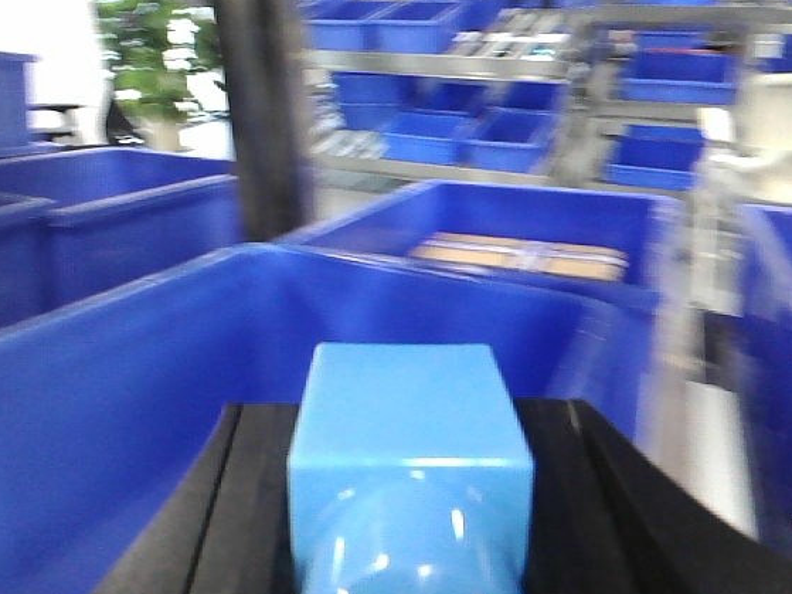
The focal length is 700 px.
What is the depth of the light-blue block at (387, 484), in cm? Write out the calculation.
Physical span: about 3.1 cm
Opposite edges: (289, 484), (533, 484)
Span in pixels = 533 - 289 = 244 px
Depth = focal length * physical span / span in pixels = 700 * 3.1 / 244 = 8.9 cm
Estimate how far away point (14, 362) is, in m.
0.398
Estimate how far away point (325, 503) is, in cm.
8.9
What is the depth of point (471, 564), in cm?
8.1
